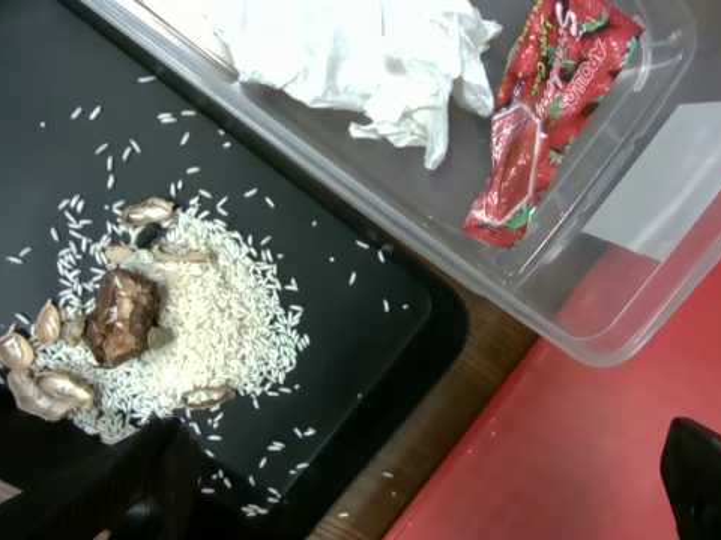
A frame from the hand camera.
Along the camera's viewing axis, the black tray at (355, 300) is 26 cm out.
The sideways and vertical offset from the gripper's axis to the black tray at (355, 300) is 4 cm left and 6 cm down.
